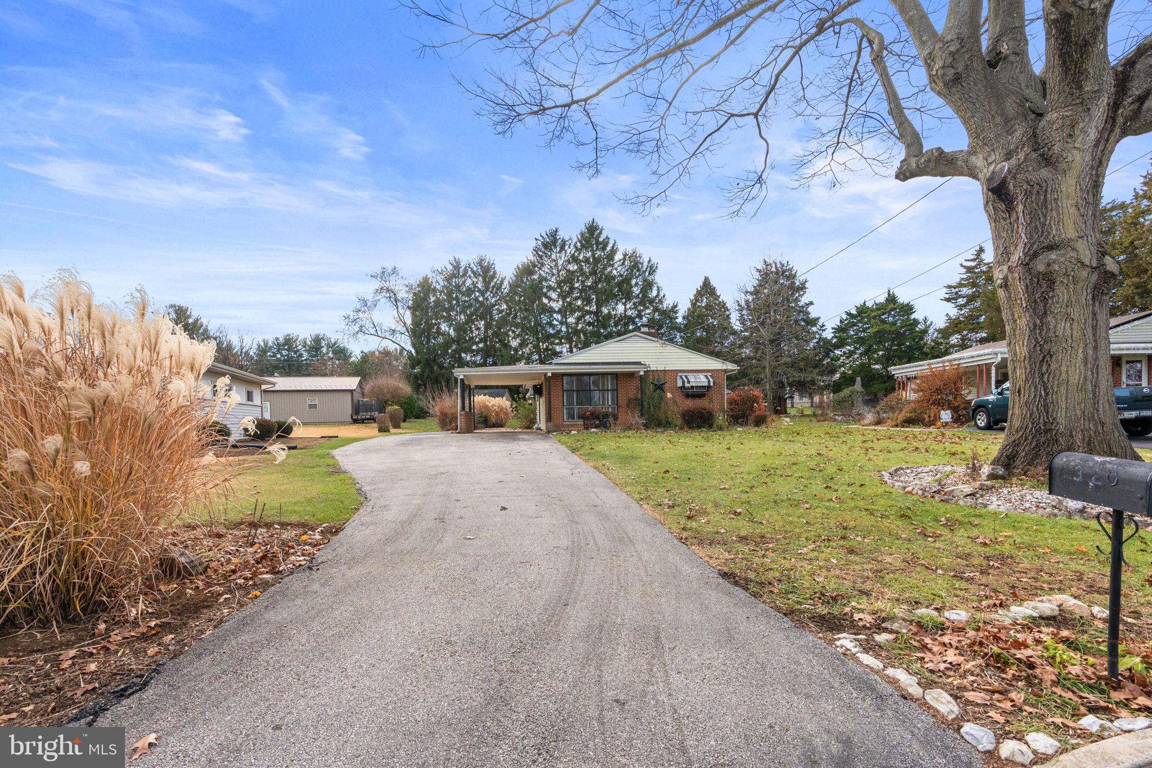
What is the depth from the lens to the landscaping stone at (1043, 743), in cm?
207.2
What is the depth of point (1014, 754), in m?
2.033
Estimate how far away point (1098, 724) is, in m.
2.184
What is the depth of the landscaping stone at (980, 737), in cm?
212.3
